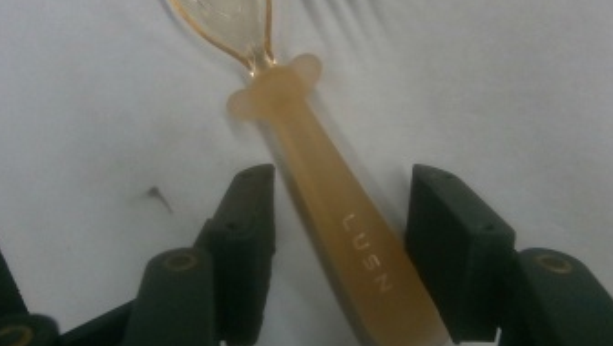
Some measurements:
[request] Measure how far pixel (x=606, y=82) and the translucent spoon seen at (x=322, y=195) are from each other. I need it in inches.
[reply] About 3.5 inches.
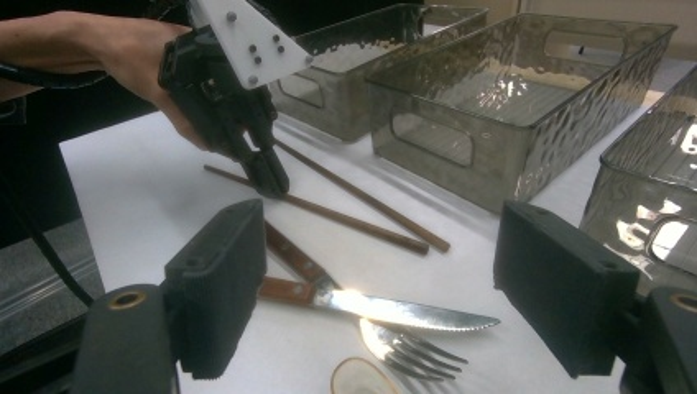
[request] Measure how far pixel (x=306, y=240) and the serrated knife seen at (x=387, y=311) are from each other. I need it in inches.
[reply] About 3.5 inches.
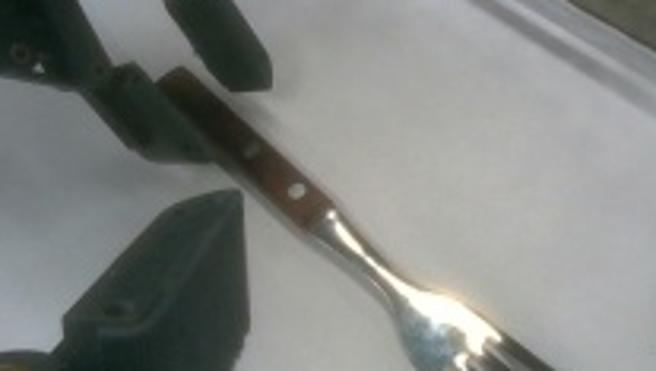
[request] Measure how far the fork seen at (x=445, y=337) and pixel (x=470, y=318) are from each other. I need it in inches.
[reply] About 0.4 inches.
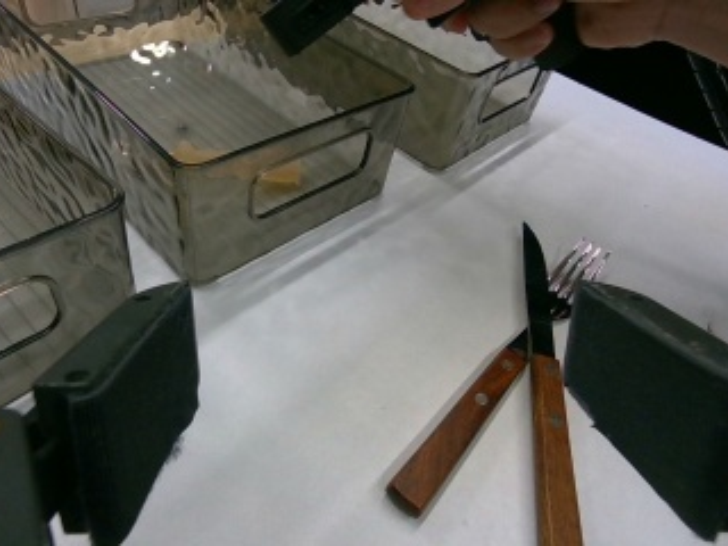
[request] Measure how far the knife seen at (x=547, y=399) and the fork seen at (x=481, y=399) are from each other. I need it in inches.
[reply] About 1.3 inches.
